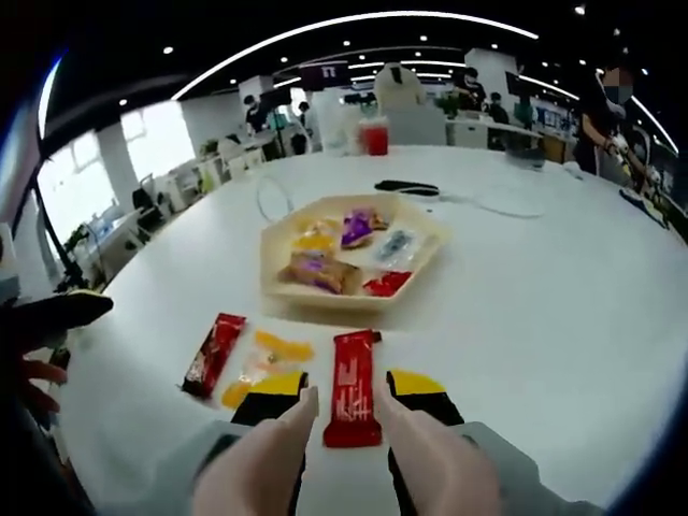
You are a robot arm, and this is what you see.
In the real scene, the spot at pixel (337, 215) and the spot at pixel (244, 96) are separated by 655.3 cm, point to point.
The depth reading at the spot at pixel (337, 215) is 31.8 cm.
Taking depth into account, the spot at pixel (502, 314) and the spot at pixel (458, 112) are 300.7 cm apart.
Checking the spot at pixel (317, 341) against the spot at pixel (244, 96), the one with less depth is the spot at pixel (317, 341).
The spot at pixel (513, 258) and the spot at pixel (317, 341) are 23.1 cm apart.
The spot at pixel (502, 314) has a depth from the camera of 16.5 cm.
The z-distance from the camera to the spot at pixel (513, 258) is 21.5 cm.
